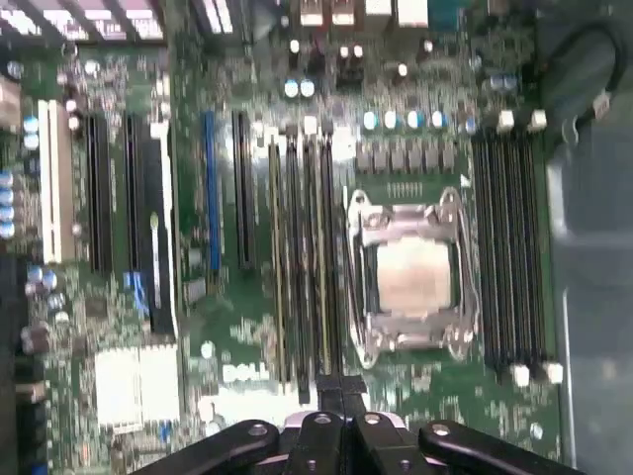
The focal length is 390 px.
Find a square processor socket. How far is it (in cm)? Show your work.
Pixel: (413, 301)
Endpoints: (408, 204), (415, 349)
Apparent span = √((415 - 408)² + (349 - 204)²) = 145 px
Physical span ≈ 8.6 cm
Distance from the camera = focal length × physical span / apparent span = 390 × 8.6 / 145 = 23.1 cm
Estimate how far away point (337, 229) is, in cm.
23.2
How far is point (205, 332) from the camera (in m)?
0.23
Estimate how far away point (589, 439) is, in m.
0.22
